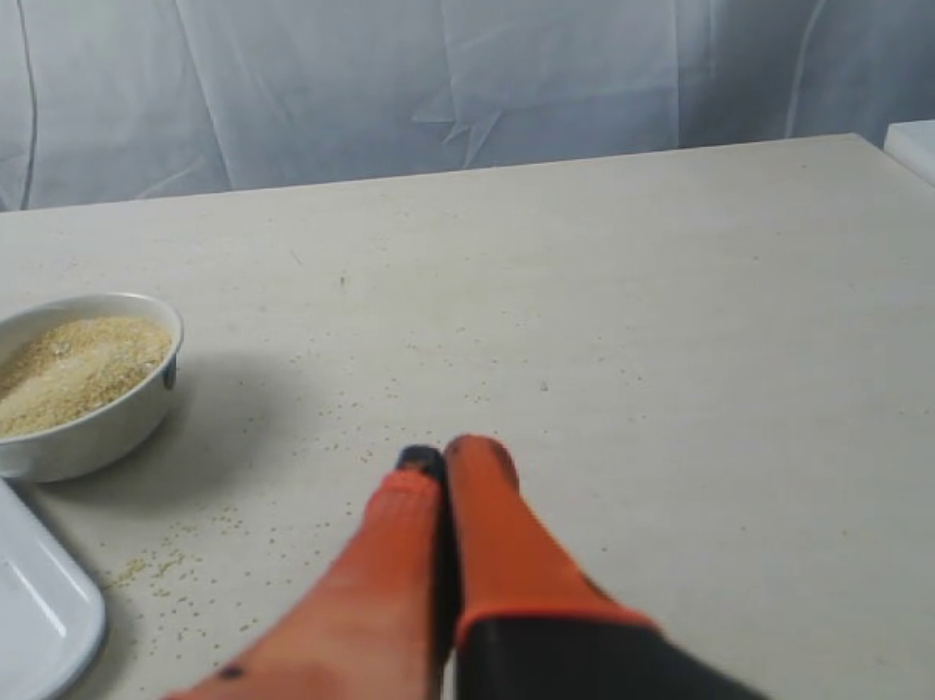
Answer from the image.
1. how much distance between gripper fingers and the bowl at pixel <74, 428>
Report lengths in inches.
10.6
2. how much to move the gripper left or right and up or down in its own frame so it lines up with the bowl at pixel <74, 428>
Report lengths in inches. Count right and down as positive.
[-6.2, 3.8]
